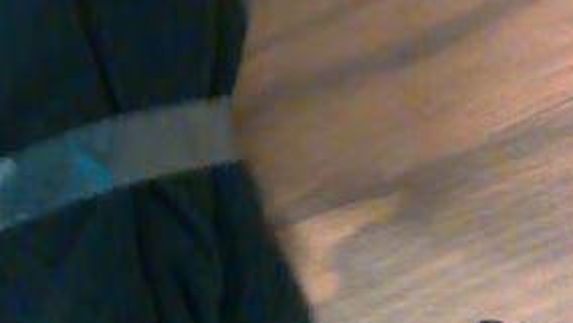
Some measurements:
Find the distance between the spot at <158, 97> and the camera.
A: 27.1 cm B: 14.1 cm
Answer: B
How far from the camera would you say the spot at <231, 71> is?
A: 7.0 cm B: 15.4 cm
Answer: B
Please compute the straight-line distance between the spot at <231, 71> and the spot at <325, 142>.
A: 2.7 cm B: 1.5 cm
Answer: A
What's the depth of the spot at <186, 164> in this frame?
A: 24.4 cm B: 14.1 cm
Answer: B
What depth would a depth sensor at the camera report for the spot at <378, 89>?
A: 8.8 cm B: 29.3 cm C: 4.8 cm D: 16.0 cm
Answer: D
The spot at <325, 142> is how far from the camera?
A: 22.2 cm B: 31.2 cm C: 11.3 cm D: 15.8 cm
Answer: D
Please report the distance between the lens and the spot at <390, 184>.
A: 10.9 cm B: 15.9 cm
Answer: B
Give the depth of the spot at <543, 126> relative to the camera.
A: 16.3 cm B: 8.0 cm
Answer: A
